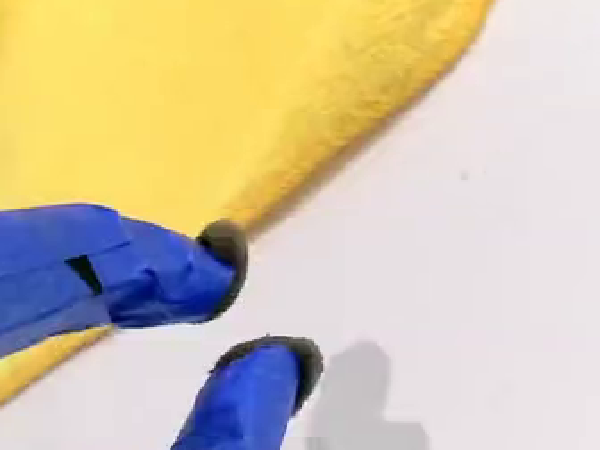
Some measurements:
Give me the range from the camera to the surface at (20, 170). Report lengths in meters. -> 0.274 meters
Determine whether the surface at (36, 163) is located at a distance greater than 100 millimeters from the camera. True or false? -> true
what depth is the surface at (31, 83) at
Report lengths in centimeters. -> 27.6 centimeters
